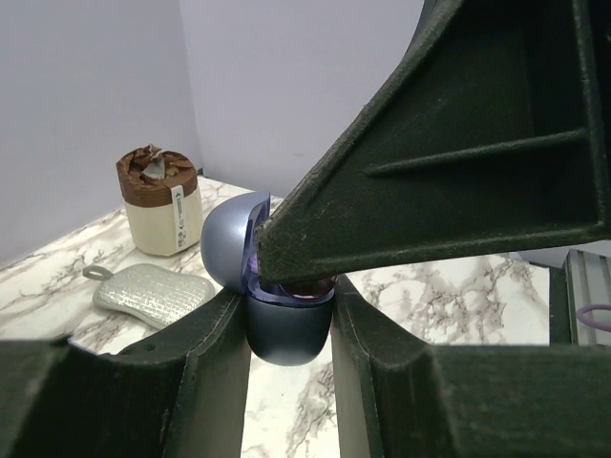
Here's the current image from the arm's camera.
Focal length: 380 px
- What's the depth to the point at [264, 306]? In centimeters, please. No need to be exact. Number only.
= 10
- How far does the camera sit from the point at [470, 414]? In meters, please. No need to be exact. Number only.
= 0.03
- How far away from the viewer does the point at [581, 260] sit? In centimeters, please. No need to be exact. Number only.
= 56
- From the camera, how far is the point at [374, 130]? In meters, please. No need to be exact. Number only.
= 0.09
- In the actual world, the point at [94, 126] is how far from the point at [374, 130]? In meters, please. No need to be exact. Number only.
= 0.66
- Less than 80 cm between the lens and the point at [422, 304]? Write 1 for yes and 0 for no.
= 1
